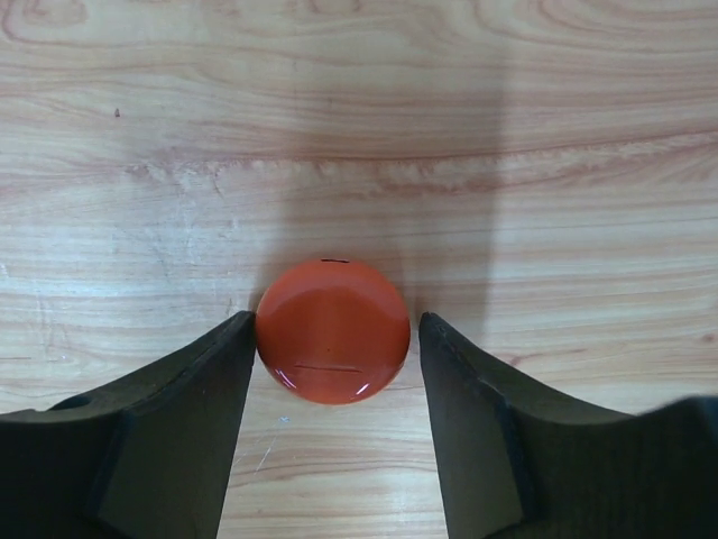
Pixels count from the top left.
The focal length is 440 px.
Depth-wise, which is further back, the spot at (x=76, y=135) or the spot at (x=49, y=401)? spot at (x=49, y=401)
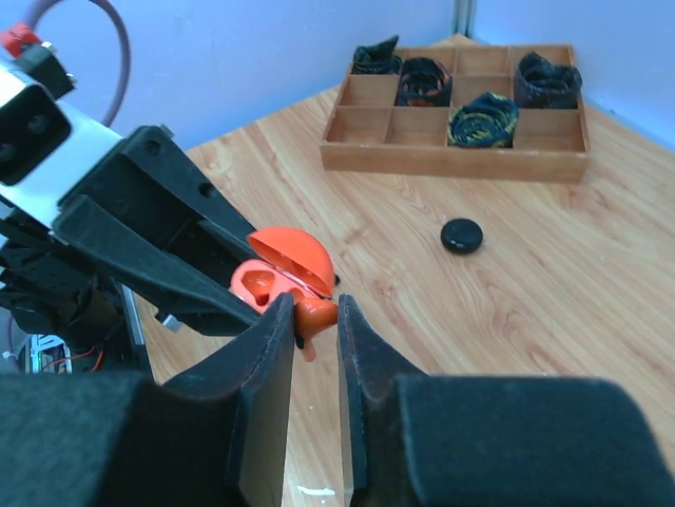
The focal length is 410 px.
Depth-wise, which is further back, the spot at (x=198, y=259) or the spot at (x=61, y=417)? spot at (x=198, y=259)
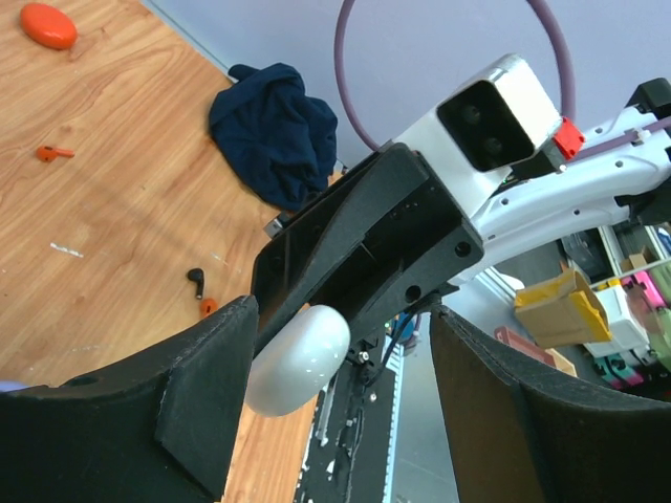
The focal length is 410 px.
Depth-wise, which is further back, the spot at (x=189, y=469) or the spot at (x=429, y=41)? spot at (x=429, y=41)
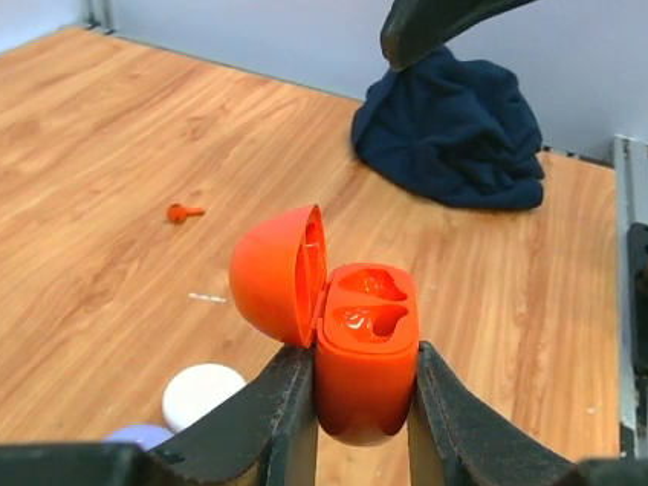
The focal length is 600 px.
Depth-wise, which is further back, the spot at (x=485, y=343) or the spot at (x=367, y=240)? spot at (x=367, y=240)
